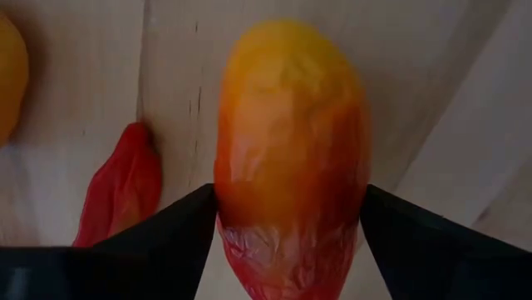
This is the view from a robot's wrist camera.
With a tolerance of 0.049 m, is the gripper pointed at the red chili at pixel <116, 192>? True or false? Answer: False.
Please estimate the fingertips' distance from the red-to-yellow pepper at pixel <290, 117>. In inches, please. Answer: 1.7 in.
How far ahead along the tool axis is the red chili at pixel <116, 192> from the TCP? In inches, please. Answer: 0.7 in.
